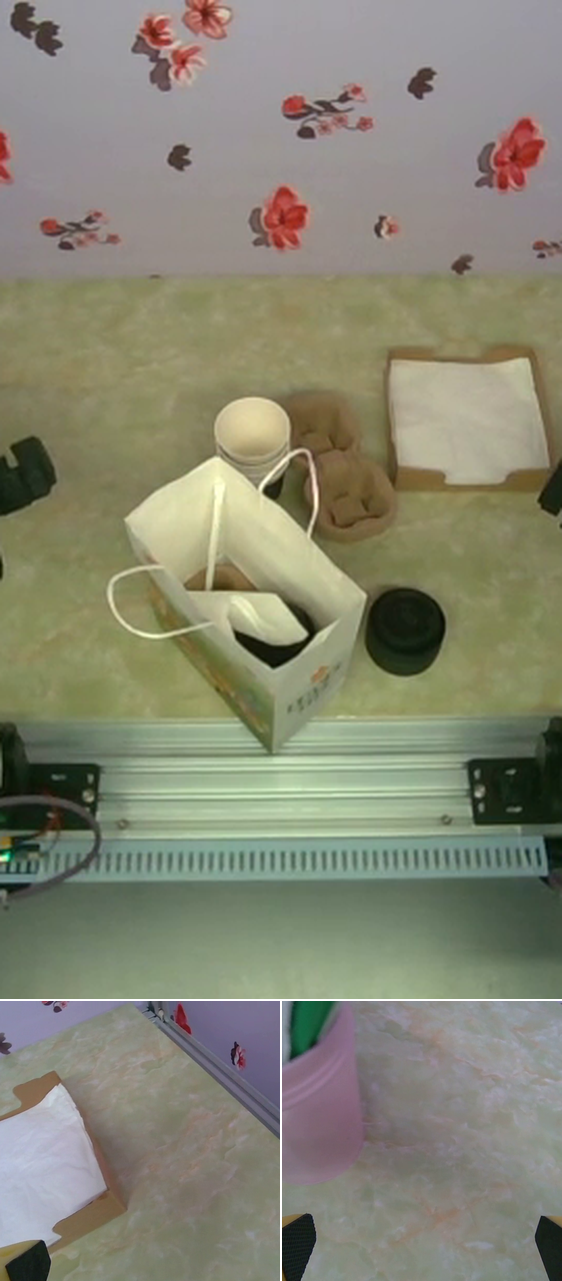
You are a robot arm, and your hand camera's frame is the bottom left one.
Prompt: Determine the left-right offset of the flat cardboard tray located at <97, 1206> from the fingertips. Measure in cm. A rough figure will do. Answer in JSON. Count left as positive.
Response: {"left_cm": 6}

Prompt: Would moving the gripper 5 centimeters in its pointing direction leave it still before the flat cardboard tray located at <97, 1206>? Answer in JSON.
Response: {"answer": true}

